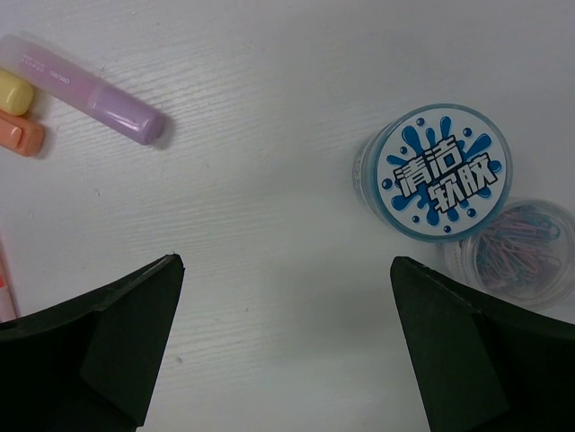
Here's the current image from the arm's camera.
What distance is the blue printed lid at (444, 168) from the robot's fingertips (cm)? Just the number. 8.4
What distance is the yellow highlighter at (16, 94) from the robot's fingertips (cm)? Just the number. 21.1
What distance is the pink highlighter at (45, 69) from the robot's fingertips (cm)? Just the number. 20.4
